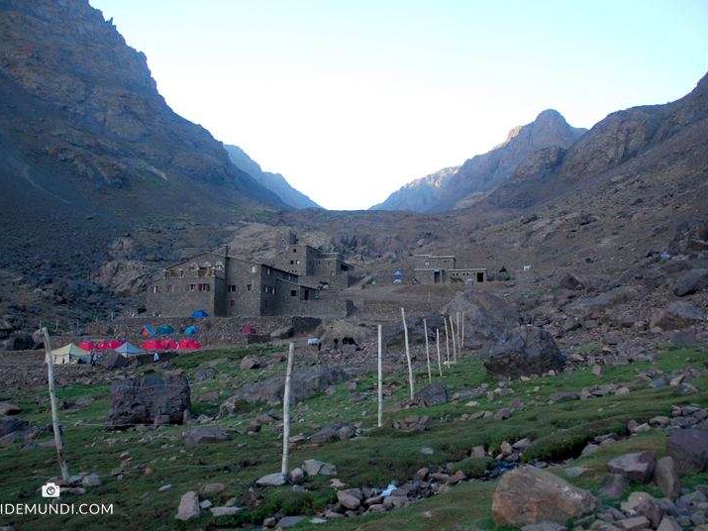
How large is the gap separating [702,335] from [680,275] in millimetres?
10860

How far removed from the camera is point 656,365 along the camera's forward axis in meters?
19.5

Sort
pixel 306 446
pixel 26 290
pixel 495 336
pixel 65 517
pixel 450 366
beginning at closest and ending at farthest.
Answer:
pixel 65 517, pixel 306 446, pixel 450 366, pixel 495 336, pixel 26 290

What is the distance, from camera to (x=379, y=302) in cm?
5677

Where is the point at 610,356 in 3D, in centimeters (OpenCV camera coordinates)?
(1216, 430, 2224)

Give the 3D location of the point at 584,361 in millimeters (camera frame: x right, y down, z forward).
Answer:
(11432, 4742, 23264)

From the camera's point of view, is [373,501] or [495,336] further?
[495,336]

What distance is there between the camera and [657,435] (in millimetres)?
11080

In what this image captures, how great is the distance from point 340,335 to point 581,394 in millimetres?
26261

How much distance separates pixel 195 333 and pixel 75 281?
43.8 metres

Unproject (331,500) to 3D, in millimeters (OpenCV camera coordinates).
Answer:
(-532, 5529, 11116)

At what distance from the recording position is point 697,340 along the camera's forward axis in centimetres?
2221

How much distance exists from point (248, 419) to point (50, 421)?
10.5 metres

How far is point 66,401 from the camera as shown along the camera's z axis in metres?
29.3

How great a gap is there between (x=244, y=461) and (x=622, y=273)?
1573 inches

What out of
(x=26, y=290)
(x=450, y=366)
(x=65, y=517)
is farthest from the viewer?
(x=26, y=290)

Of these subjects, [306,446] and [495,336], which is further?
[495,336]

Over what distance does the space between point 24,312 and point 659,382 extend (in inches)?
2667

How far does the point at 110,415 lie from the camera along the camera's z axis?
2288 centimetres

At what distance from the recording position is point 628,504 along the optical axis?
763cm

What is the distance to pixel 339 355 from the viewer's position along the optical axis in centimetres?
3733

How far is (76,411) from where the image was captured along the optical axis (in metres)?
27.6

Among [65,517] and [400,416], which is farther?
[400,416]
